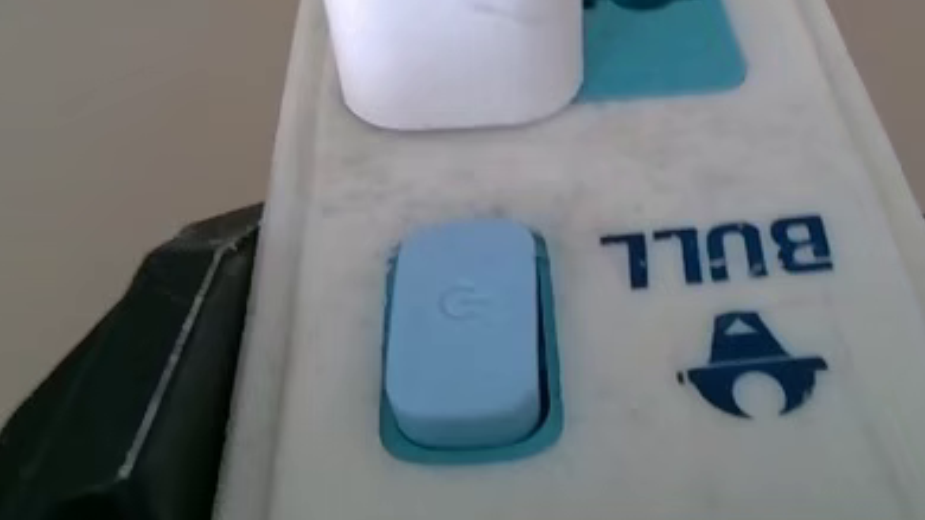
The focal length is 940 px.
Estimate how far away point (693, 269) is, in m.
0.076
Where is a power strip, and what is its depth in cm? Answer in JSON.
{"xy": [774, 397], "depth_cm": 6.8}
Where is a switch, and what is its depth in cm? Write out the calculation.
Location: (461, 319)
Edge pixels: (463, 222), (463, 447)
Apparent size = 447 - 222 = 225 px
Actual size ≈ 1.7 cm
Distance from the camera = focal length · actual size / apparent size = 940 · 1.7 / 225 = 7.1 cm
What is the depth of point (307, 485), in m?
0.064
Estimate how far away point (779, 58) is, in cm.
9.2
